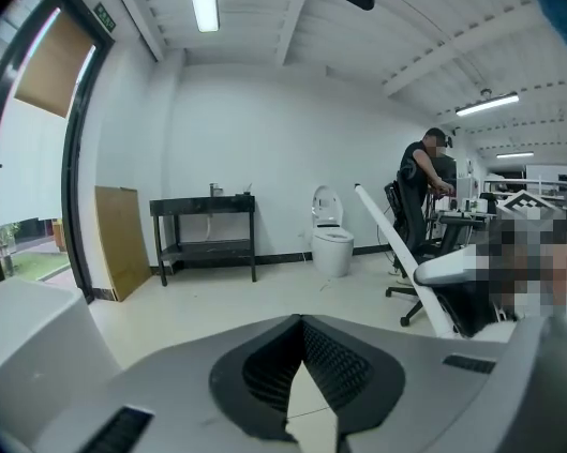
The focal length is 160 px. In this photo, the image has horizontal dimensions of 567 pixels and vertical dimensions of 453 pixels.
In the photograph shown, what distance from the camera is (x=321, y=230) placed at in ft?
6.036

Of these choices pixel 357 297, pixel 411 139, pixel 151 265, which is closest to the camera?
pixel 357 297

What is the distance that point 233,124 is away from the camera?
1.777 m

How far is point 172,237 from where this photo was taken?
1.779 meters

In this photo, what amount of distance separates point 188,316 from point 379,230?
269.5cm

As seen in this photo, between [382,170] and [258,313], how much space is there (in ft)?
8.406

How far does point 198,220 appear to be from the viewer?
6.151 feet

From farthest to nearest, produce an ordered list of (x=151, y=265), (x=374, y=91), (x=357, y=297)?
(x=374, y=91)
(x=151, y=265)
(x=357, y=297)

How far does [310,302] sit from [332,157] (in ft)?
5.984

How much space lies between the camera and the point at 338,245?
5.034ft

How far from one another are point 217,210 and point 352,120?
221.4 centimetres

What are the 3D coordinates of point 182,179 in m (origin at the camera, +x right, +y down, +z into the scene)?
(-1.212, -0.568, 1.767)

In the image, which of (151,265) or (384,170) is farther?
(384,170)

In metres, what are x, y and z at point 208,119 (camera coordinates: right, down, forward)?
(-0.933, -1.310, 1.712)

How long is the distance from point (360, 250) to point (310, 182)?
1.294 meters

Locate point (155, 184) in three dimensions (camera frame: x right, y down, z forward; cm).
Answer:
(-142.9, -47.2, 155.6)

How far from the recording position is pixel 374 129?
2101mm

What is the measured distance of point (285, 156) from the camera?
1948mm

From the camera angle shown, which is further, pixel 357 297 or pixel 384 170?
pixel 384 170

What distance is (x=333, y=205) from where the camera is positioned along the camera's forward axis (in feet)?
6.664

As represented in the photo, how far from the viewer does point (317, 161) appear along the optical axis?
79.70 inches

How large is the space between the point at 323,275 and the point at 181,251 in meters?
1.509
